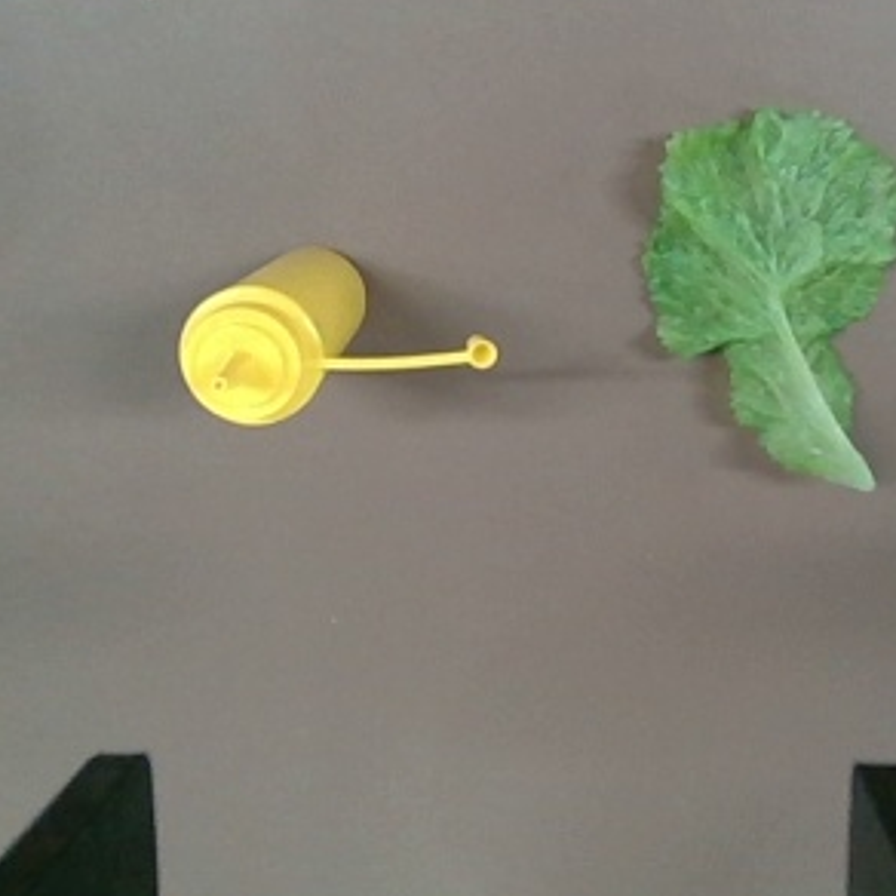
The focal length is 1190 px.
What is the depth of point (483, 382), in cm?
54.5
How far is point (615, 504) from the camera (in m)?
0.559
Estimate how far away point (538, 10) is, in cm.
51.3
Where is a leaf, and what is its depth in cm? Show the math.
Location: (771, 253)
Edge pixels: (752, 426), (790, 112)
Size in pixels = sqrt((790 - 752)^2 + (426 - 112)^2) = 316 px
True size ≈ 13.9 cm
Depth = focal length * true size / size in pixels = 1190 * 13.9 / 316 = 52.3 cm
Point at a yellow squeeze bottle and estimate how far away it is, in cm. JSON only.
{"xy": [265, 339], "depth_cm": 38.5}
